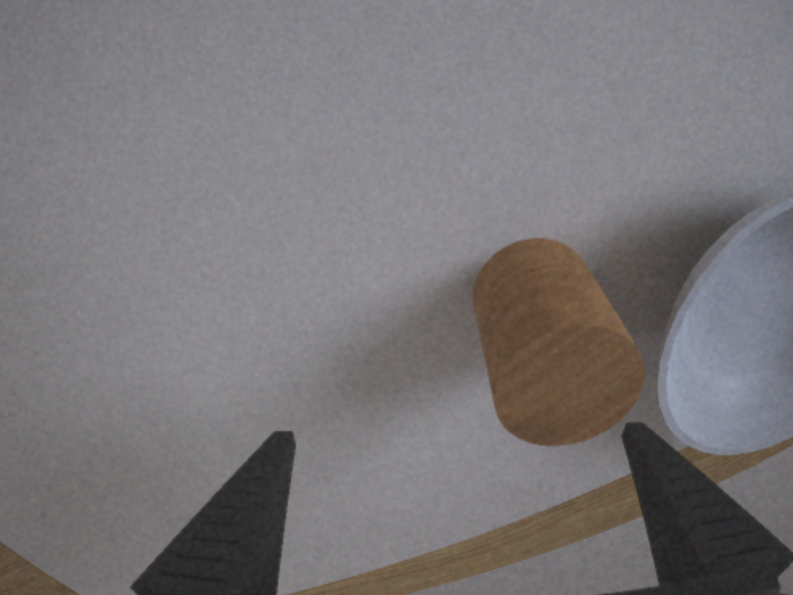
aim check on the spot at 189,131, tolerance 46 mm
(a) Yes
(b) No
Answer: b
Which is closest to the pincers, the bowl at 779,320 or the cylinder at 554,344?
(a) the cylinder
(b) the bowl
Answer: a
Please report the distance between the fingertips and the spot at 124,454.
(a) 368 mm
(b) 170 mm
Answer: b
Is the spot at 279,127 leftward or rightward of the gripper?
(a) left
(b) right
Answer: a
